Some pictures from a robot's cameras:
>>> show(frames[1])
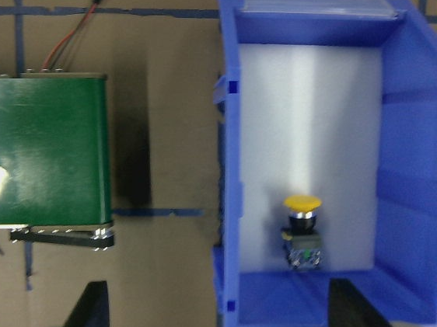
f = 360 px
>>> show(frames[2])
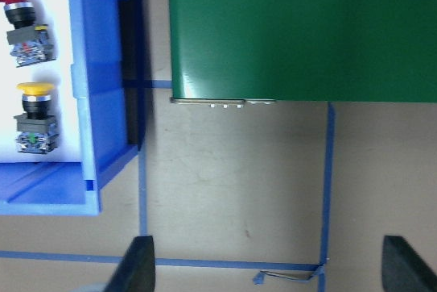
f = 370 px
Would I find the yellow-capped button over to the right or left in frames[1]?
right
